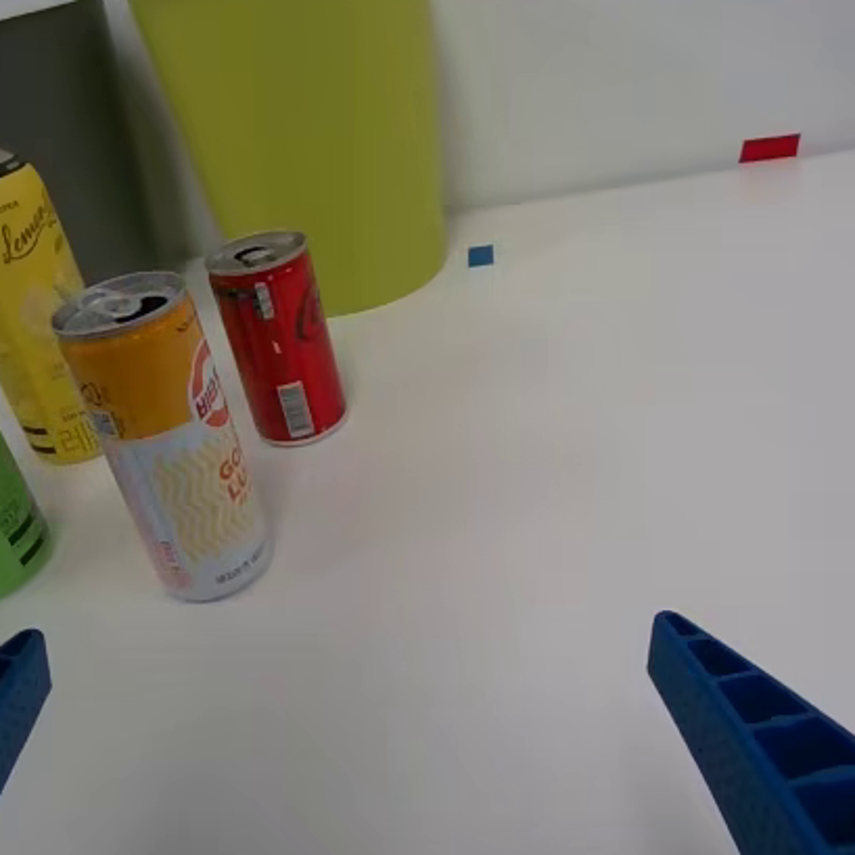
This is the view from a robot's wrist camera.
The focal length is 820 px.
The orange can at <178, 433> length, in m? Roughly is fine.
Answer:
0.14 m
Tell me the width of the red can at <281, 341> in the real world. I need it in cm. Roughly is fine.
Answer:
5 cm
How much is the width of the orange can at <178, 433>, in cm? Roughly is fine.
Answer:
5 cm
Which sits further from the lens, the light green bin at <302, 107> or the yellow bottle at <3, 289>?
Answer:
The light green bin
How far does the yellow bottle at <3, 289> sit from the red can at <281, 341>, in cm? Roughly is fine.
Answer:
15 cm
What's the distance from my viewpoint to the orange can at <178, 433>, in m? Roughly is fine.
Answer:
0.31 m
